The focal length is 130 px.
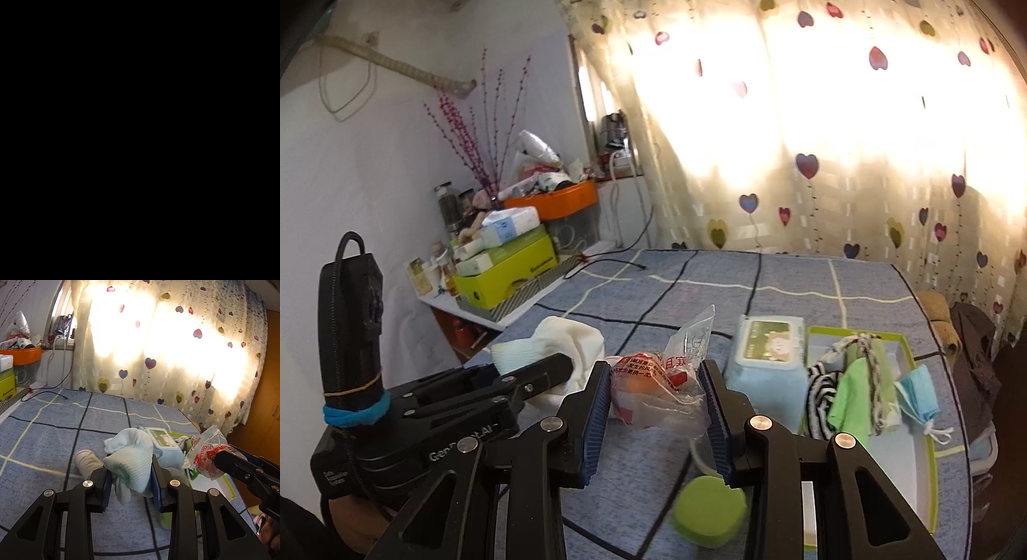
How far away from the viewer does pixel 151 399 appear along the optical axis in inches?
31.14

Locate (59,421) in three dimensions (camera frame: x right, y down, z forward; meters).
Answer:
(-0.249, 0.002, 0.359)

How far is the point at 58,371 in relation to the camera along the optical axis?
24.15 inches

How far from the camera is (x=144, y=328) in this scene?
1.895 feet

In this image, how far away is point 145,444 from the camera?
106mm

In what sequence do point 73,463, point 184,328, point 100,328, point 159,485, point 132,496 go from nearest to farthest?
point 159,485 < point 132,496 < point 73,463 < point 100,328 < point 184,328

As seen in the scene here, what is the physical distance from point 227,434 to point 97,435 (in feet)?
3.472

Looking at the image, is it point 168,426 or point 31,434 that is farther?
point 168,426

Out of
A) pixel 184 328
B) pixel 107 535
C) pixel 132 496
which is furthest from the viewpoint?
pixel 184 328

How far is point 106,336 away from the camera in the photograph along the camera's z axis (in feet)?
1.749

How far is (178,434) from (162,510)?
0.399 meters

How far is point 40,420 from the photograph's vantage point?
12.87 inches

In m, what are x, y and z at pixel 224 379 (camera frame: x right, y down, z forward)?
(0.636, -0.302, 0.812)

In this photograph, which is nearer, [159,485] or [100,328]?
[159,485]

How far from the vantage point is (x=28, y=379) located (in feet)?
1.637

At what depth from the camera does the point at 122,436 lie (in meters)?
0.116

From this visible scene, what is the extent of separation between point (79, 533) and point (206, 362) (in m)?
0.966

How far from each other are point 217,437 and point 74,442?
31.6 cm

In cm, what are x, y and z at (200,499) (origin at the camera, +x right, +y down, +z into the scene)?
(3.8, 4.8, 6.5)

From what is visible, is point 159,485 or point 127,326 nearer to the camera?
point 159,485

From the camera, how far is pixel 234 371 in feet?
2.474

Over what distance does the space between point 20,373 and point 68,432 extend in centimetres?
48.1

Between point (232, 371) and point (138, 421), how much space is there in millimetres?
837
